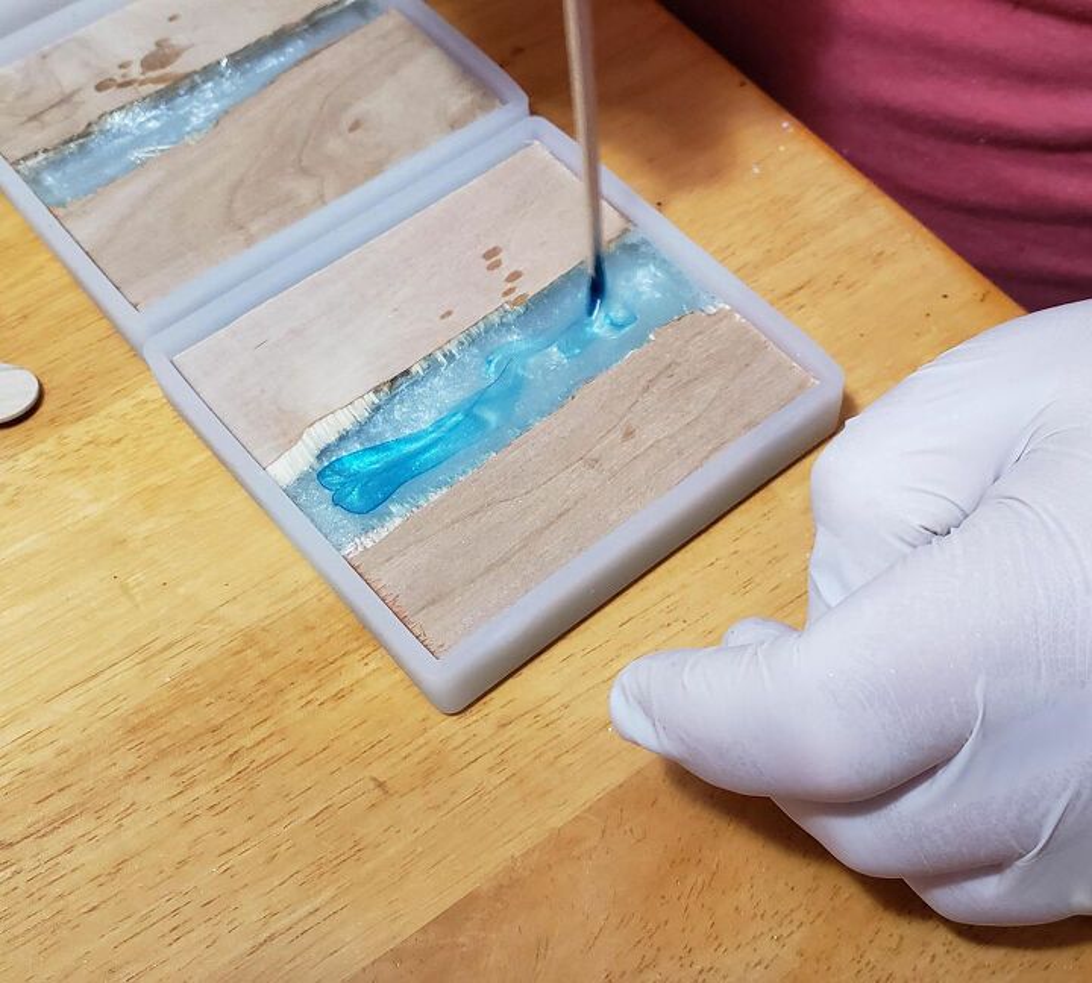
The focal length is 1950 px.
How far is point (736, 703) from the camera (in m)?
0.355
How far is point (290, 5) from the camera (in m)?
0.476
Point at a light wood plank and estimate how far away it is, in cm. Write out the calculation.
Position in the image: (578, 475)
Endpoints: (392, 607), (769, 343)
Span in pixels = sqrt((769 - 392)^2 + (607 - 343)^2) = 460 px
Physical span ≈ 9.6 cm
Depth = focal length * physical span / span in pixels = 1950 * 9.6 / 460 = 40.7 cm
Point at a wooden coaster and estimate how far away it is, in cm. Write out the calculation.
Position in the image: (548, 458)
Endpoints: (179, 354), (798, 395)
Span in pixels = sqrt((798 - 179)^2 + (395 - 354)^2) = 620 px
Physical span ≈ 13.2 cm
Depth = focal length * physical span / span in pixels = 1950 * 13.2 / 620 = 41.5 cm
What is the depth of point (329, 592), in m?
0.398
